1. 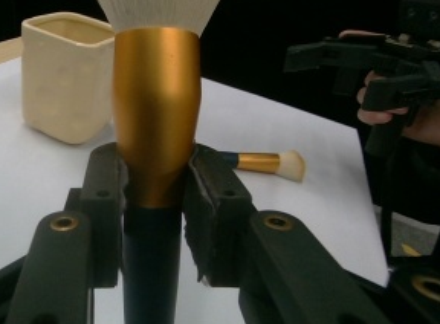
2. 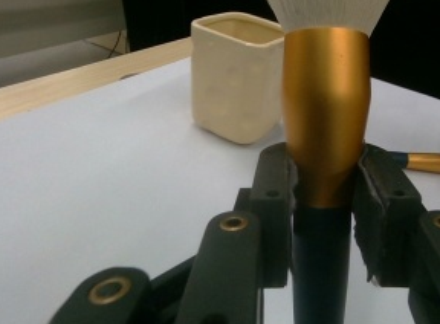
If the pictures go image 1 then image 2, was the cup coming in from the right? no
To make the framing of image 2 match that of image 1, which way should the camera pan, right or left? right
